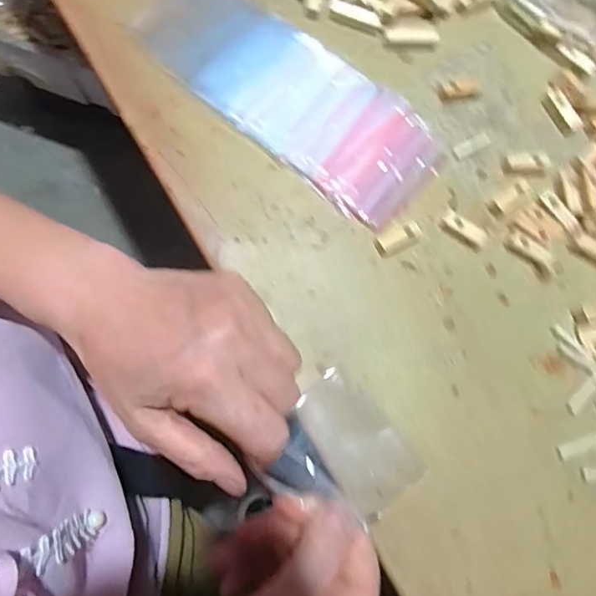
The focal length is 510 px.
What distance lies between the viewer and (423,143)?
0.367 meters

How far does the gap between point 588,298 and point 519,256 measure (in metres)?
0.051

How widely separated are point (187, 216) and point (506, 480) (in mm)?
265

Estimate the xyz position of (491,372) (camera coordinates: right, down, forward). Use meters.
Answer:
(0.125, 0.048, 0.349)

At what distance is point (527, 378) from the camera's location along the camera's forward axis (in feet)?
1.147

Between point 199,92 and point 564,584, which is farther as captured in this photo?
point 199,92

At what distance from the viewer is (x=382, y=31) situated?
38.9 cm

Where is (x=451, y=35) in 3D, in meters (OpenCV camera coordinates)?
(0.120, -0.206, 0.399)

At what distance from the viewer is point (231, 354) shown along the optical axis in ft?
0.789

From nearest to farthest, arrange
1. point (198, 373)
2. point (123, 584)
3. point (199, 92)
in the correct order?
1. point (198, 373)
2. point (123, 584)
3. point (199, 92)

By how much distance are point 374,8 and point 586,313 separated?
269 mm

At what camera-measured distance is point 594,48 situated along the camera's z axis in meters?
0.397

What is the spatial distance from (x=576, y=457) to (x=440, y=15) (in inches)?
13.01

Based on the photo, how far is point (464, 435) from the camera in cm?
33.5

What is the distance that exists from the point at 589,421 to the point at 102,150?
1.198 m

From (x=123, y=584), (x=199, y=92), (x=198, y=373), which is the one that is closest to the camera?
(x=198, y=373)

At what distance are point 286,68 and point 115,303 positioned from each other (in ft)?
0.749

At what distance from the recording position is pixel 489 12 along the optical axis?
404mm

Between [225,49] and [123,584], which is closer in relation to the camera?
[123,584]

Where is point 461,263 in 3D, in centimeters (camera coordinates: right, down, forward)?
(11.2, -2.4, 36.3)

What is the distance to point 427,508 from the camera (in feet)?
1.056

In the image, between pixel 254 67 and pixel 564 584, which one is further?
pixel 254 67

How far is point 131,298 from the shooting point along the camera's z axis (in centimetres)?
25.3
